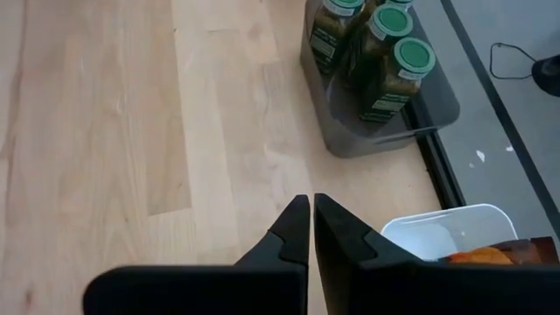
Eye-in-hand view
- With the gripper opened to 7 centimetres, will the green-lidded jar near (409, 64) fit between the fingers?
- Yes.
- how long is the thing, the green-lidded jar near (409, 64)
Report lengths in cm.
- The estimate for the length of the green-lidded jar near (409, 64) is 11.1 centimetres.
